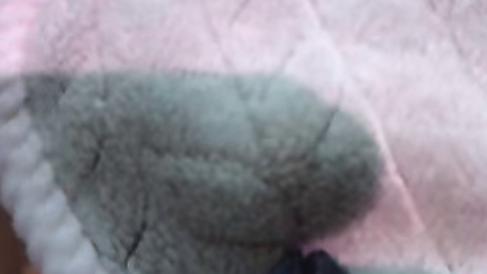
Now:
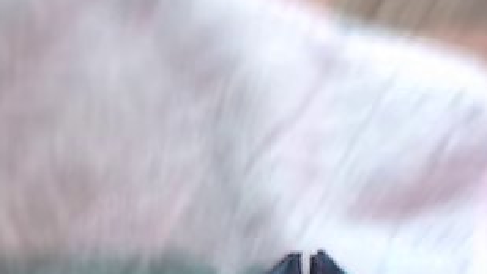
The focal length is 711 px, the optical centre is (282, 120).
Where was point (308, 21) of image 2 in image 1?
out of view
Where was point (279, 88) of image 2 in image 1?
out of view
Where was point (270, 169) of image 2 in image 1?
out of view
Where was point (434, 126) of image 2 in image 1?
out of view
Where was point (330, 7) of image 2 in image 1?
out of view
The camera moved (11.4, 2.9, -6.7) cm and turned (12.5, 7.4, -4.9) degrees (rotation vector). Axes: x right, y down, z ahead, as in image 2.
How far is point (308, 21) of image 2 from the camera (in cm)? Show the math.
Same point in image 1: out of view, so can't triangulate
Depth by eye ≈ 23.5 cm
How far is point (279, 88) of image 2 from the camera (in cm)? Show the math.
Same point in image 1: out of view, so can't triangulate
Depth by eye ≈ 22.0 cm
